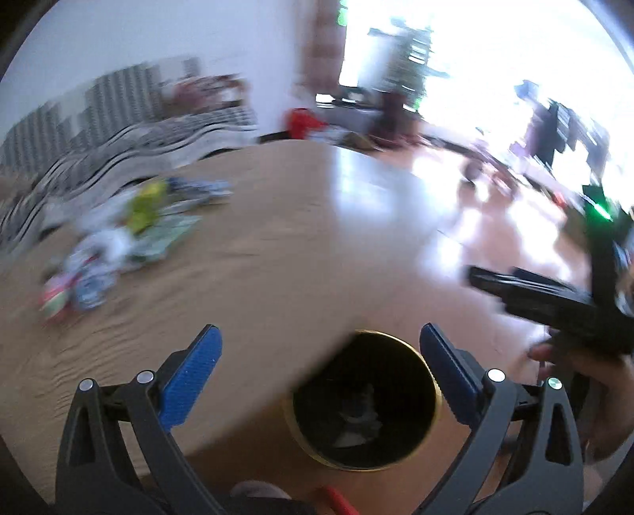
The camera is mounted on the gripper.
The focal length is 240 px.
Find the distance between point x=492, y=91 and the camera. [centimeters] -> It's 181.6 centimeters away.
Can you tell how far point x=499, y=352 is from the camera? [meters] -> Approximately 0.648 meters.
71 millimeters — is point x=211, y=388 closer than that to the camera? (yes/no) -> no
